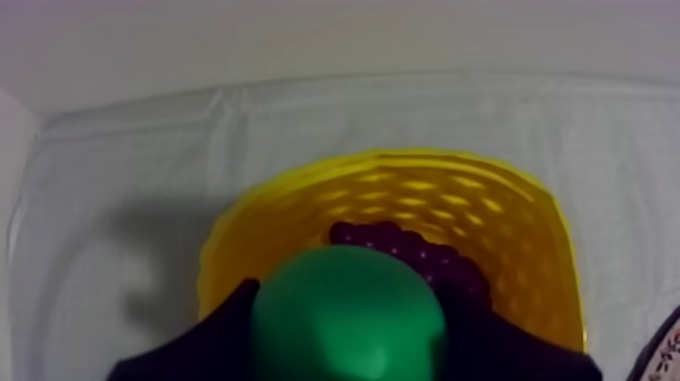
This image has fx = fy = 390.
the spot at [560, 33] depth from viewpoint:
26.9 cm.
proximity winner the spot at [421, 161] vs the spot at [26, 78]:
The spot at [421, 161].
the spot at [62, 311] camera depth:
29.5 cm.
